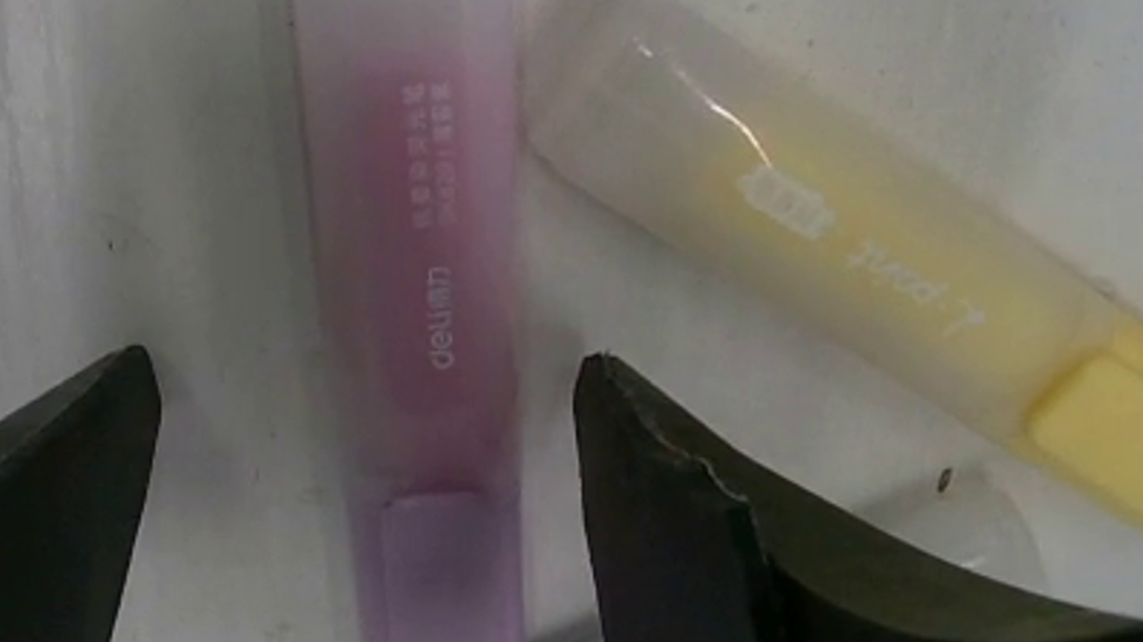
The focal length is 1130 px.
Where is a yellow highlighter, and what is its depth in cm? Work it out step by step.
Pixel: (675, 125)
Opposite edges: (859, 352), (963, 196)
Size in pixels = √((963 - 859)² + (352 - 196)²) = 187 px
Real size ≈ 2.3 cm
Distance = focal length · real size / size in pixels = 1130 · 2.3 / 187 = 13.9 cm
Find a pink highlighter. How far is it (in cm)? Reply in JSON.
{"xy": [404, 30], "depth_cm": 11.9}
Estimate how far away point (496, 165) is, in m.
0.128
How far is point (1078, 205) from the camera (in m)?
0.145
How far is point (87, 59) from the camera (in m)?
0.130
